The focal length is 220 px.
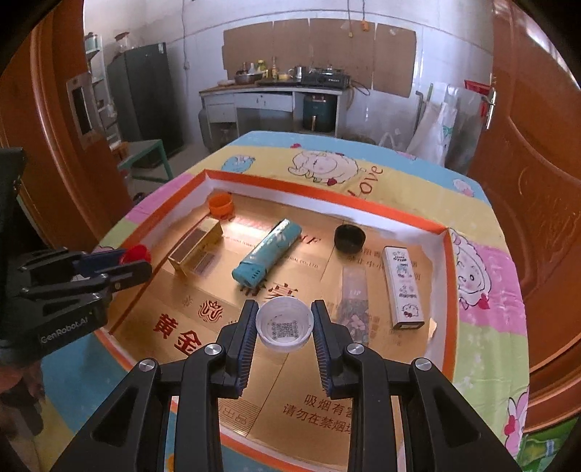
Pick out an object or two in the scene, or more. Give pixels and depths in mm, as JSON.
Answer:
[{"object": "white cap", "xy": [284, 323], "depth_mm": 112}]

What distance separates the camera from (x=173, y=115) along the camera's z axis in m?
2.135

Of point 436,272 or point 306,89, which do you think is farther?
point 306,89

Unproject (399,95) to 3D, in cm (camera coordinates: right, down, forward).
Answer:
(94.7, -128.1, 137.2)

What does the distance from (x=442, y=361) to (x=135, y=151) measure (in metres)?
1.704

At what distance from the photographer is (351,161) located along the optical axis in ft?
1.126

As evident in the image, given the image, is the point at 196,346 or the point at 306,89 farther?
the point at 306,89

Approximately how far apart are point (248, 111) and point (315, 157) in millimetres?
1693

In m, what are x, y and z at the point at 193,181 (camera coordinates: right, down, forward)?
(-0.117, -0.084, 0.256)

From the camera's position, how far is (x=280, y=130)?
1.755m

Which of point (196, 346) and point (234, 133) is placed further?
point (234, 133)

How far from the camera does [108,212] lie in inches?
9.55

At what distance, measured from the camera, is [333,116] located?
4.593 ft

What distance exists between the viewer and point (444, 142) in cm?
95.7

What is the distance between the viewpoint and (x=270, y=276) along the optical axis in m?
0.190

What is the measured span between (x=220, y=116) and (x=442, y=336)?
6.712ft

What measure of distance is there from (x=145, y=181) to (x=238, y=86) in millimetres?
1204

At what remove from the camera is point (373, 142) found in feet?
5.481
